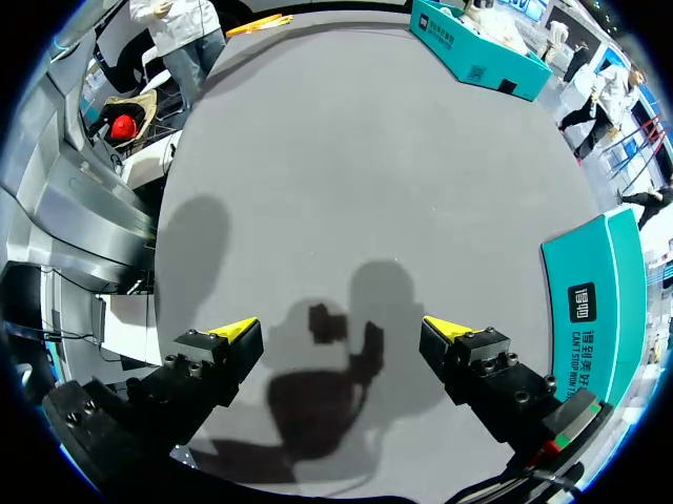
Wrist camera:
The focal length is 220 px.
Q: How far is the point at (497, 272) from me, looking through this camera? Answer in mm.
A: 248 mm.
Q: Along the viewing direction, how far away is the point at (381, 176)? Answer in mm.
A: 289 mm.
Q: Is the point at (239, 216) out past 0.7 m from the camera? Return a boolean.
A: False
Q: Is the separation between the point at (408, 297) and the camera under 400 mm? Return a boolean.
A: True
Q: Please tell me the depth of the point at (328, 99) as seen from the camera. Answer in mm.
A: 337 mm.
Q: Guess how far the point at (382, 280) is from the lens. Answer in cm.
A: 25.1 cm.
